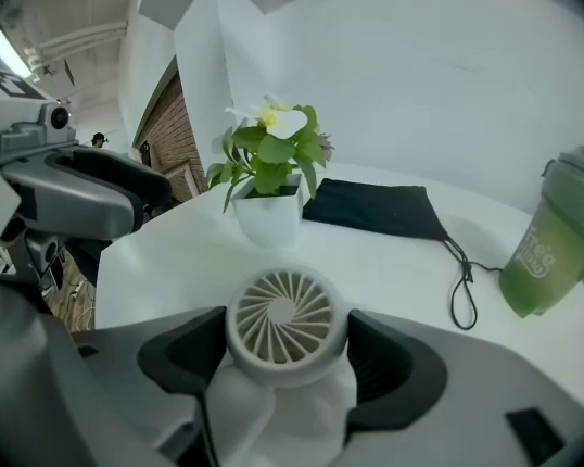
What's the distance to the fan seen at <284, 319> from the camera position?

about 9.0 centimetres

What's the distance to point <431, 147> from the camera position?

about 31.5 centimetres

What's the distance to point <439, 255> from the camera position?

about 14.6 centimetres

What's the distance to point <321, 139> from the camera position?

about 34.6 centimetres

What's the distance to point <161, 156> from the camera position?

about 181.2 centimetres

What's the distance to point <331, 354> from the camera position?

about 8.0 centimetres

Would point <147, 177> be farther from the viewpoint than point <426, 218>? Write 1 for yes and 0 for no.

0

